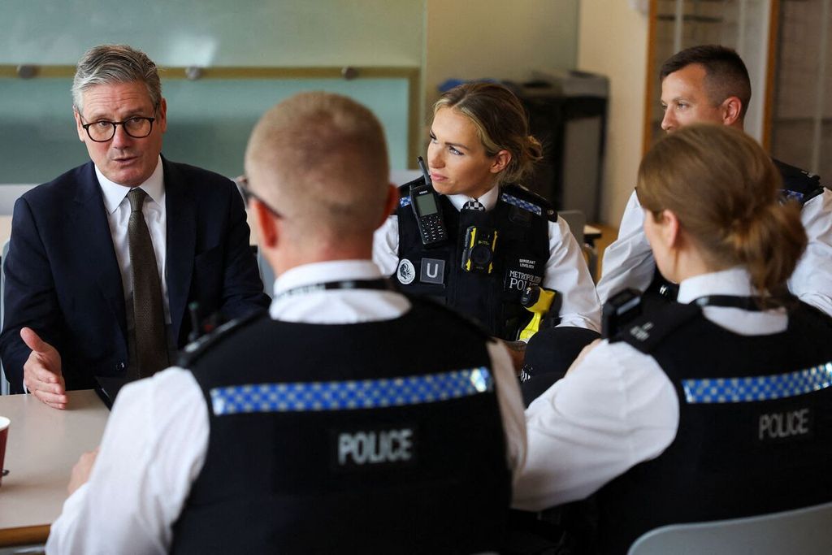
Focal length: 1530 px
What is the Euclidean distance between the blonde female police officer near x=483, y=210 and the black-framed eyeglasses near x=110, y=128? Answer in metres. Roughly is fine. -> around 0.78 metres
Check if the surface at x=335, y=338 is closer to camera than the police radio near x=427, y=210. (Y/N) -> Y
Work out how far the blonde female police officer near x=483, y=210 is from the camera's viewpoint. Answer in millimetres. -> around 3149 millimetres
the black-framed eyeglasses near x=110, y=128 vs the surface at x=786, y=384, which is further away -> the black-framed eyeglasses near x=110, y=128
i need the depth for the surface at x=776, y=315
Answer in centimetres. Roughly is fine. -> around 218 centimetres
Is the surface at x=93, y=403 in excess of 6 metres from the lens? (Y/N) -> N
